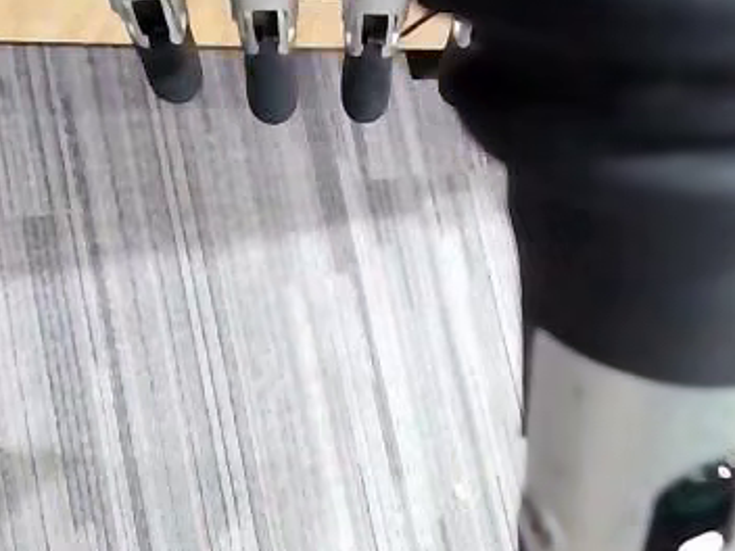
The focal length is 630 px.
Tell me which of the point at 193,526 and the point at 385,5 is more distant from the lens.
the point at 193,526
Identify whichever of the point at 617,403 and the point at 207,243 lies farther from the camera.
the point at 207,243
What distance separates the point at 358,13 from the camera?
roughly 0.153 meters
